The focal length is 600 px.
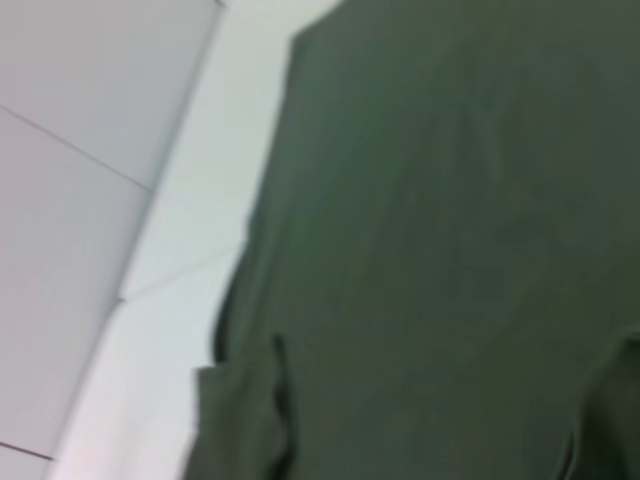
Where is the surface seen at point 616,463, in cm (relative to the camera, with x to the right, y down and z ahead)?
(10.3, 7.9, 21.8)

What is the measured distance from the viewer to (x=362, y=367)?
1.165 ft

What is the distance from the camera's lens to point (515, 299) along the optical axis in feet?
0.947

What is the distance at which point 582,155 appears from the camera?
0.298m

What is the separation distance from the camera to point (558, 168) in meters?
0.306

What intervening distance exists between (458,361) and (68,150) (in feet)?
2.399

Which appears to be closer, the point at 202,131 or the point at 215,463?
the point at 215,463

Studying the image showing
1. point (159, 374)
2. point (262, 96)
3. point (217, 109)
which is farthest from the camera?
point (217, 109)

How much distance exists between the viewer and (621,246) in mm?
258

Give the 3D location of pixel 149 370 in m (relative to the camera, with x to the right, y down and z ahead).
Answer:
(-0.183, 0.134, 0.632)

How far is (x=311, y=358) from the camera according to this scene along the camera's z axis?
1.316ft

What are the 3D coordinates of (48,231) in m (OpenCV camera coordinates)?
(-0.369, -0.014, 0.813)

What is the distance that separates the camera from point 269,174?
23.60 inches

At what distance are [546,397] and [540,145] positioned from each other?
13.7cm

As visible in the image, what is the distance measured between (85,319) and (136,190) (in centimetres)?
21.2

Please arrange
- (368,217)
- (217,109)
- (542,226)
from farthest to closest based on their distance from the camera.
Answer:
(217,109) > (368,217) > (542,226)

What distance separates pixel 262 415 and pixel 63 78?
2.232 ft

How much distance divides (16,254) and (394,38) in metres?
0.554

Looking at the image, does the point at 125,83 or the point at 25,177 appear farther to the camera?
the point at 125,83

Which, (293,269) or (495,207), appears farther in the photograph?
(293,269)

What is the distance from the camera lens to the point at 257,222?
1.856 ft

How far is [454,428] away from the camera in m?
0.282

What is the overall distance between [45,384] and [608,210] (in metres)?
0.703
